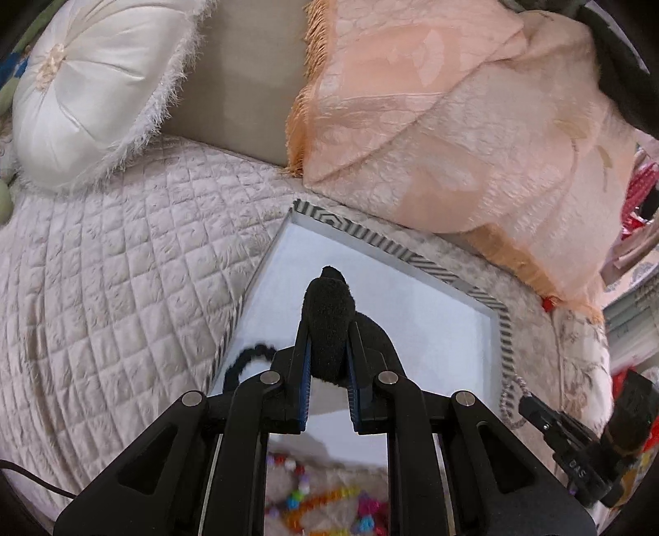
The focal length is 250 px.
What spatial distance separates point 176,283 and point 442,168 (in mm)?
336

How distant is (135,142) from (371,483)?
1.404 feet

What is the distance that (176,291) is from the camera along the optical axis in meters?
0.21

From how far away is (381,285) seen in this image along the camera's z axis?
284 millimetres

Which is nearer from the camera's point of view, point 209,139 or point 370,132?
point 370,132

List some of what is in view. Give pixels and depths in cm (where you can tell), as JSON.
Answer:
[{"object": "black fuzzy scrunchie", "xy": [330, 313], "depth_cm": 10.5}, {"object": "white round cushion", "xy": [91, 83]}, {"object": "peach fringed blanket", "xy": [453, 116], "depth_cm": 24.4}, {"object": "black beaded bracelet", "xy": [243, 359]}, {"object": "striped-rim tray", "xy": [416, 256], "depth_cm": 28.3}, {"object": "quilted bedspread", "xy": [115, 264], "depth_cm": 19.5}]

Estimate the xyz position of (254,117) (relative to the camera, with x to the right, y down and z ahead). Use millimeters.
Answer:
(-104, -222, 311)

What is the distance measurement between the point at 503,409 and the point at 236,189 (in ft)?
1.46

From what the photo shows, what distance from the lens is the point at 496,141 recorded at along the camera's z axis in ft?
0.80

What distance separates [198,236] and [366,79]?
0.25m

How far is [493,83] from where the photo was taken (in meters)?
0.21

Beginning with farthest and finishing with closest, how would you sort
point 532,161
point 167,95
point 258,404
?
point 532,161
point 167,95
point 258,404

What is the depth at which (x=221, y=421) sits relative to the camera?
0.06 metres

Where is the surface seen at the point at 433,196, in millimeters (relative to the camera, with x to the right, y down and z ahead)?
(144, -99, 310)

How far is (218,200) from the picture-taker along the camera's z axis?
0.916ft

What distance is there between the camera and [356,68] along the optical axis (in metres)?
0.20

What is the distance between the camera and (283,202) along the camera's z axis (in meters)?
0.31

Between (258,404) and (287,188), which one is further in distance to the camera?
(287,188)
